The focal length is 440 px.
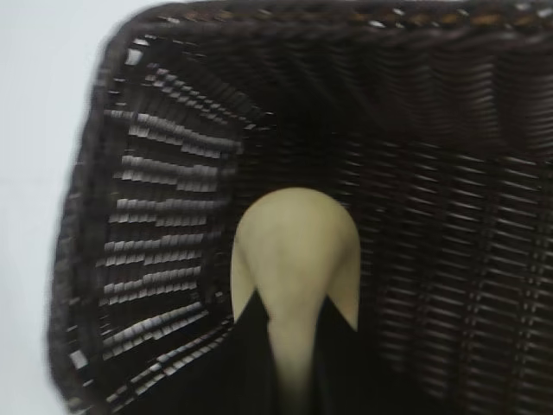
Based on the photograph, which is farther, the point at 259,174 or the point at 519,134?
the point at 259,174

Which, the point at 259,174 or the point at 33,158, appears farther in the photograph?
the point at 33,158

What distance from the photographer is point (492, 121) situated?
17.5 cm

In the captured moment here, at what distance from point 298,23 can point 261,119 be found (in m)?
0.109

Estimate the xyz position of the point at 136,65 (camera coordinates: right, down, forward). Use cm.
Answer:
(-6.7, -6.3, 21.0)

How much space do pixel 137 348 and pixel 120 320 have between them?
14mm

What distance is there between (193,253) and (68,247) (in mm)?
70

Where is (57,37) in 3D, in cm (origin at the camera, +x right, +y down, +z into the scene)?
(-20.4, -14.7, 41.1)

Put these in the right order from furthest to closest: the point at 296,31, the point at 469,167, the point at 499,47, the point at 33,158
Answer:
the point at 33,158, the point at 469,167, the point at 296,31, the point at 499,47

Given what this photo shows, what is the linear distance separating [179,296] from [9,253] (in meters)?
0.246

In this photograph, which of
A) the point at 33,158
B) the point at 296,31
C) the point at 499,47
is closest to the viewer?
the point at 499,47

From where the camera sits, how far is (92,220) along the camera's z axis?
0.715 ft

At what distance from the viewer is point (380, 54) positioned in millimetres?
152

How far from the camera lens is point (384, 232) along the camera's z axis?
0.228 meters

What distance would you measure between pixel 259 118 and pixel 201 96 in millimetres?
43

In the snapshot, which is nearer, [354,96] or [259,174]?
[354,96]

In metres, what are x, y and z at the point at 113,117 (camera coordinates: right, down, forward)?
(-0.079, -0.039, 0.213)

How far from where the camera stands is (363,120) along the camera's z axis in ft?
0.729

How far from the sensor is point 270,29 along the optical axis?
166 mm

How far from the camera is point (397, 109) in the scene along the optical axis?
19.4 cm

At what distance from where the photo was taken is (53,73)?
0.411 meters

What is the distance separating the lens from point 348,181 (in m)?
0.240

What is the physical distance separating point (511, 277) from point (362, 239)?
0.069 m
